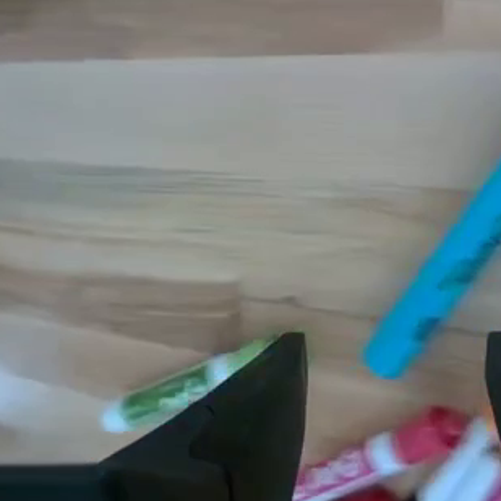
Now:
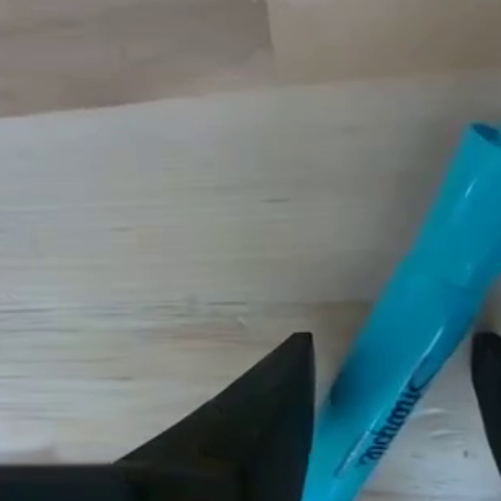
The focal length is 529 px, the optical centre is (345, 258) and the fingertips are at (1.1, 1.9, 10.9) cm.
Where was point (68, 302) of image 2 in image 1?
[281, 177]
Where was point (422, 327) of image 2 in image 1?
out of view
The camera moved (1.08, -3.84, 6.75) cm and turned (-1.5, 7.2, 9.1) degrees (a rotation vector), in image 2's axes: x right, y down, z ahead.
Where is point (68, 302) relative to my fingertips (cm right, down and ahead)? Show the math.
In image 1: (281, 177)
Lens distortion: small
Without the rotation = (281, 177) rotated by (1.5, -7.2, -9.1) degrees = (198, 177)
Shift in x = 198 - 68 = 130 px
Pixels from centre = 198 - 345 = -147 px
Depth = (focal length · move right - pixels from centre · move ahead) / shift = (529 · 1.08 - (-147) · 6.75) / 130 = (571.32 - (-992.25)) / 130 = 1563.57 / 130 = 12.0 cm
Right of the camera = (x - centre x) · depth / focal length = (68 - 345) · 12.0 / 529 = -6.3 cm
Down from the camera = (y - centre y) · depth / focal length = (302 - 258) · 12.0 / 529 = 1.0 cm
Offset = (right, down, depth) - fingertips = (-6.3, 1.0, 12.0) - (1.1, 1.9, 10.9) = (-7.4, -0.9, 1.1) cm
Between the fingers? no
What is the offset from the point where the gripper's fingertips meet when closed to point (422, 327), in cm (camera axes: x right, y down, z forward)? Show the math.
In image 1: out of view, so can't triangulate
Depth ≈ 8.2 cm
Right of the camera = (x - centre x) · depth / focal length = (422 - 345) · 8.2 / 529 = 1.2 cm
Down from the camera = (y - centre y) · depth / focal length = (327 - 258) · 8.2 / 529 = 1.1 cm
Offset = (right, down, depth) - fingertips = (1.2, 1.1, 8.2) - (1.1, 1.9, 10.9) = (0.1, -0.8, -2.7) cm
Between the fingers? maybe
